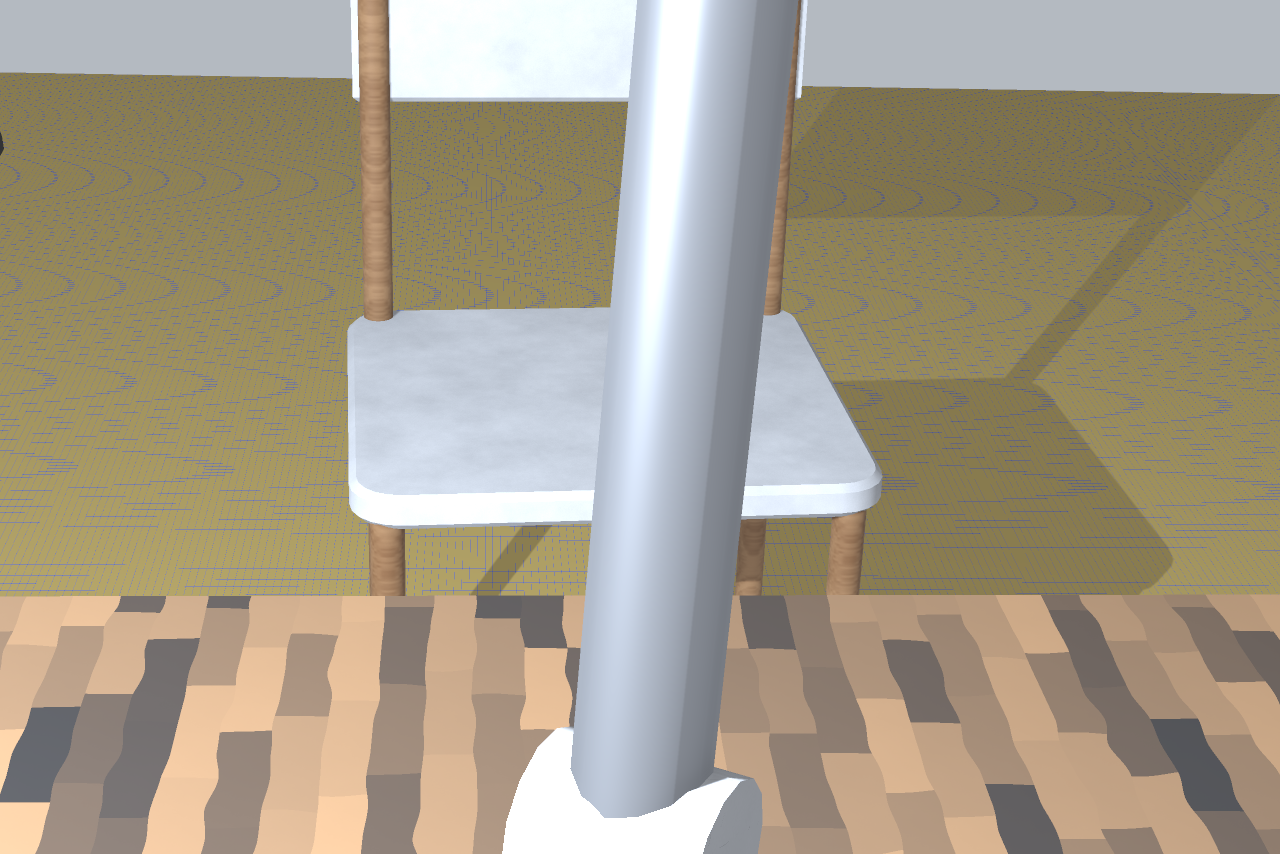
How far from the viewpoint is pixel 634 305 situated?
56.2cm

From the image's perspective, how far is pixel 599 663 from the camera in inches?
23.40

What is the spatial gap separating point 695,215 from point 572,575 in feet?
6.442

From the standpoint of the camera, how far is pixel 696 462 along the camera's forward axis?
0.570 meters

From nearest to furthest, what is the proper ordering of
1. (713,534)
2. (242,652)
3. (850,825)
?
(713,534), (850,825), (242,652)

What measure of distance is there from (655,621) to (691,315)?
3.52 inches

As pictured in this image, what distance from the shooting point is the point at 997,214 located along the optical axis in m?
3.842

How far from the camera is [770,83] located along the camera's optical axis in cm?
54.4

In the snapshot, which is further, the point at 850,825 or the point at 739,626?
the point at 739,626

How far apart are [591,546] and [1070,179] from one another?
3610mm

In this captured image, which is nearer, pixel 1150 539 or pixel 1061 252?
pixel 1150 539

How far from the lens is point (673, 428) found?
56.6 centimetres

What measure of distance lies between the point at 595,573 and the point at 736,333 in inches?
3.27

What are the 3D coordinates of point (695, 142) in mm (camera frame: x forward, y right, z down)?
(543, 15, -75)

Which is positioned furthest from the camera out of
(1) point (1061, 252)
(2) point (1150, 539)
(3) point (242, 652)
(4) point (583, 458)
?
(1) point (1061, 252)

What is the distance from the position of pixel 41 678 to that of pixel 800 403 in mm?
908

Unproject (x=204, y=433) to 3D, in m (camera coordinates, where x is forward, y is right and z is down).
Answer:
(2.831, -0.596, 0.009)

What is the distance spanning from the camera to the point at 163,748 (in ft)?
3.290

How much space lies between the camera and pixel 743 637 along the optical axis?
112.1 cm

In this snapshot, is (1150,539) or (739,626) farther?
(1150,539)

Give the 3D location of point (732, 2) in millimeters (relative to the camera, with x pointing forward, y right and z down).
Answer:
(532, 24, -109)

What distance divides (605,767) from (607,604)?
5.0 centimetres

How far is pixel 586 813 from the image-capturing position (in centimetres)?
60.6
